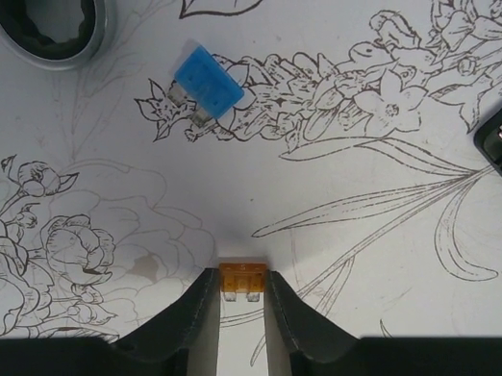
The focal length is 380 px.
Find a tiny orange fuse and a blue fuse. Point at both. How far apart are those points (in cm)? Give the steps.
Tiny orange fuse: pixel (240, 278), depth ≈ 15.1 cm
Blue fuse: pixel (202, 79), depth ≈ 11.3 cm
Difference in the image plane ≈ 6.5 cm
Depth difference = 15.1 - 11.3 = 3.8 cm
Distance = sqrt(difference in the image plane^2 + depth difference^2) = sqrt(6.5^2 + 3.8^2) = 7.5 cm
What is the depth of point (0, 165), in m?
0.129
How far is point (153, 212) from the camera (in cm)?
13.9
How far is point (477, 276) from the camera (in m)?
0.157
